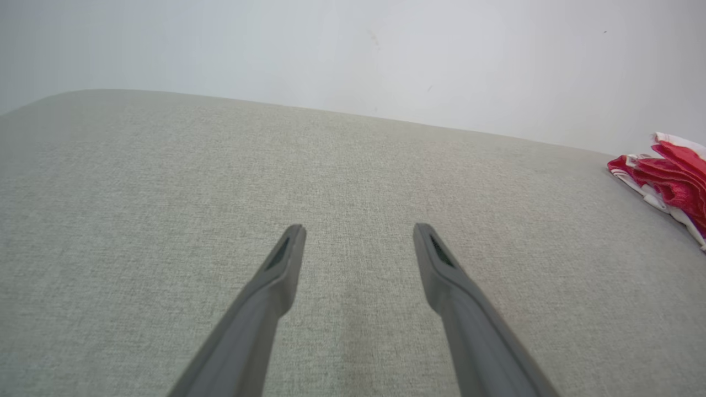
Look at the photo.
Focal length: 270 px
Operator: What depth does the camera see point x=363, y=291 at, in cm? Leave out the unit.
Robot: 16.2
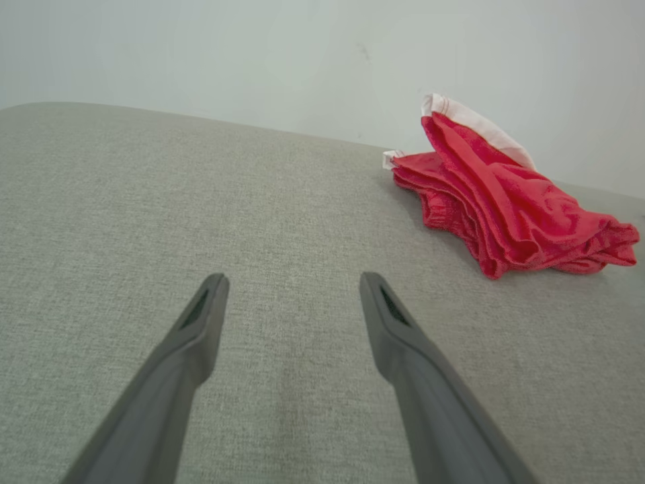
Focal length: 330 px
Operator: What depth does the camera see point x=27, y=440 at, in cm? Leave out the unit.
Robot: 11.5
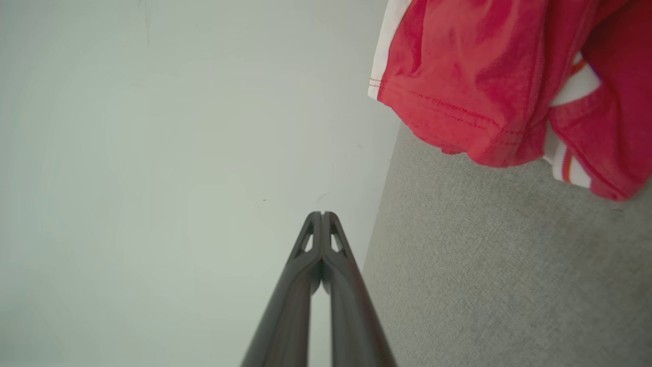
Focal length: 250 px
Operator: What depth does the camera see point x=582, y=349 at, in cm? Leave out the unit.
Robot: 12.0
